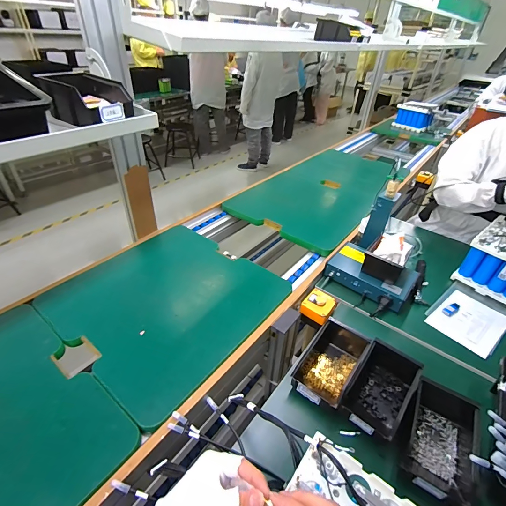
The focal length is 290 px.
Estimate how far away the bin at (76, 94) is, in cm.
61.5
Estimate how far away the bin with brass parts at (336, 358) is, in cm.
65.3
